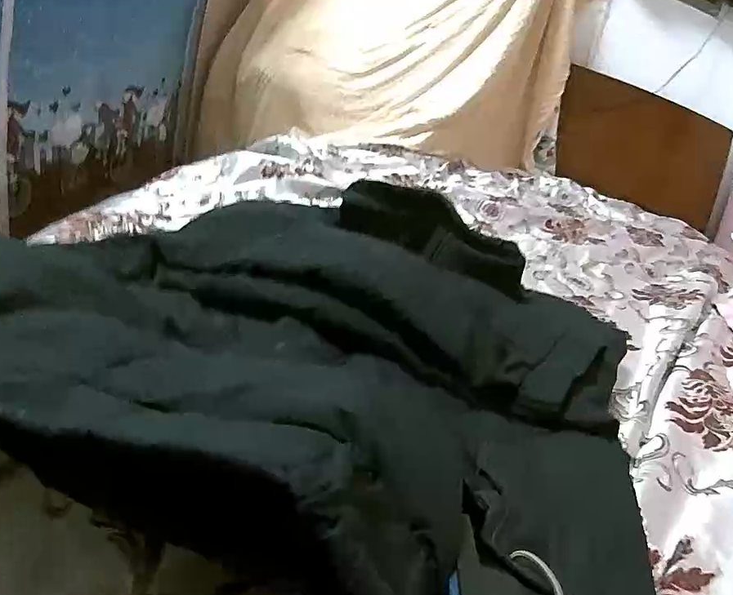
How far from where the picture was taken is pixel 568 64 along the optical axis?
1.679m

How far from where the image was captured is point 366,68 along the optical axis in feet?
5.008

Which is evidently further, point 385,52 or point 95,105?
point 385,52

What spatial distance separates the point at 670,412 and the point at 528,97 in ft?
5.224

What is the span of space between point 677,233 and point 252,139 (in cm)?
146.0

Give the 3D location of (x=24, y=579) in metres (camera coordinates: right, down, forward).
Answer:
(-0.143, 0.103, 0.145)

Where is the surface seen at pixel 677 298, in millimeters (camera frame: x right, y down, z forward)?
(560, -22, 797)

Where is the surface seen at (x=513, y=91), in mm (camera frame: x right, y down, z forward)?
(506, -773, 1674)

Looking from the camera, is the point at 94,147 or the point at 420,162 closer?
the point at 94,147

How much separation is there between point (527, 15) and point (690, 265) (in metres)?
1.070

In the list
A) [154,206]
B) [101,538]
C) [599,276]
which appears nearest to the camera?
[101,538]

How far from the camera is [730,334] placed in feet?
2.267

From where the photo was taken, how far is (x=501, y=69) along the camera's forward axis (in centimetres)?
157.0

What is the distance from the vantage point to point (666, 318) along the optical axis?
67.9 centimetres

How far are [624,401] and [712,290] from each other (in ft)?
1.995

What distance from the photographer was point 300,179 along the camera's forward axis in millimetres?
890

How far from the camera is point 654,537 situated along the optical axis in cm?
27.6

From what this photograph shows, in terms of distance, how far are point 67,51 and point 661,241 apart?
1.564 meters

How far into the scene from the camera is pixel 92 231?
0.528 m

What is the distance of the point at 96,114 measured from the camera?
3.572 feet

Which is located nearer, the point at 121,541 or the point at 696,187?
the point at 121,541

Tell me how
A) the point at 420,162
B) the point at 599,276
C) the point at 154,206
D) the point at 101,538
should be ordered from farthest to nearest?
1. the point at 420,162
2. the point at 599,276
3. the point at 154,206
4. the point at 101,538

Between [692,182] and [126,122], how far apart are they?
1.954m
